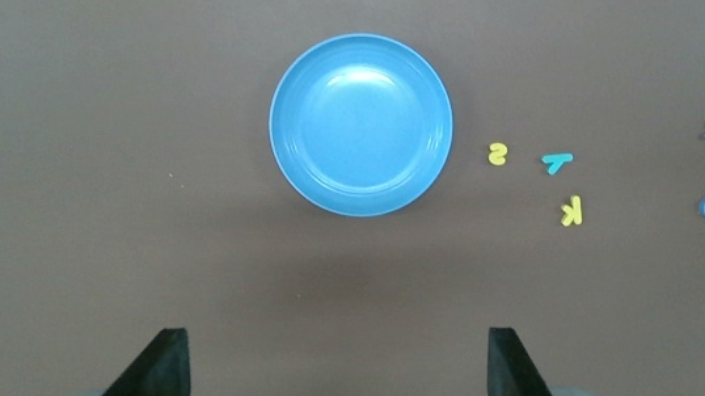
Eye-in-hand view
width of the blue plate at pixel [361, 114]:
20 centimetres.
